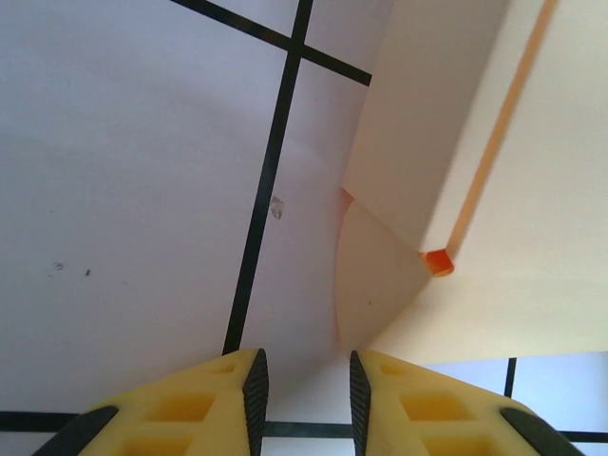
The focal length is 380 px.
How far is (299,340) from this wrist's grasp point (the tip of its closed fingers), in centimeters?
0.8

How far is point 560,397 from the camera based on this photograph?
0.140m

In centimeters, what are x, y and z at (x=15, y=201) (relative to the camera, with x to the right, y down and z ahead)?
(-5.9, -0.6, 7.6)

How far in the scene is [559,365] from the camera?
140 mm

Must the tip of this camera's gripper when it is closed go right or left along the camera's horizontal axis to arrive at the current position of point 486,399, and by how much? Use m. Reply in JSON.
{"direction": "right", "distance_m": 0.031}

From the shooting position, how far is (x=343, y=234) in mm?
104

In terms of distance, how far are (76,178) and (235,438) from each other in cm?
6.2

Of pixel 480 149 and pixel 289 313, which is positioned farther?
pixel 289 313

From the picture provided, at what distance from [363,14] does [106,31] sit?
2.78 inches

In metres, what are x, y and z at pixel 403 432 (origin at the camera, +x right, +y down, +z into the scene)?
(0.015, 0.031, 0.057)

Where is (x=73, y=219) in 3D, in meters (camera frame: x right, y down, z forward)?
(-0.049, -0.002, 0.080)

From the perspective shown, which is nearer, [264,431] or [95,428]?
[95,428]

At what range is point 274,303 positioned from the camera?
98 mm

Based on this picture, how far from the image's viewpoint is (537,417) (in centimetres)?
6.1

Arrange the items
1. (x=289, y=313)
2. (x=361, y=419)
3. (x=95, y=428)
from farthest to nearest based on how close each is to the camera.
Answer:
(x=289, y=313) → (x=361, y=419) → (x=95, y=428)

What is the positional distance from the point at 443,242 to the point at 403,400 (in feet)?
0.102

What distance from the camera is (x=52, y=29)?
80 mm

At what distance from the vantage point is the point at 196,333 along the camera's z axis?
3.53 inches

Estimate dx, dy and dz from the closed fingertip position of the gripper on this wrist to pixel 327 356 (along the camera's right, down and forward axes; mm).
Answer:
(5, 1, 9)

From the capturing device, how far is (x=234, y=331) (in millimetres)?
93

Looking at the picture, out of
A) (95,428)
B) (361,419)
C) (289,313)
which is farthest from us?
(289,313)

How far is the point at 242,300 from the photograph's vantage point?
9.4 cm

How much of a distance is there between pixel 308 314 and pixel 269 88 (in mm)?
61

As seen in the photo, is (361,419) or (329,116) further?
(329,116)

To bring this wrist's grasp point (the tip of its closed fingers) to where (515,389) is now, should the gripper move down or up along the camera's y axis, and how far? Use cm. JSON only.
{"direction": "down", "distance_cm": 2.2}

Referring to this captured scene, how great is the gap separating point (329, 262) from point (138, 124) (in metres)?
0.059
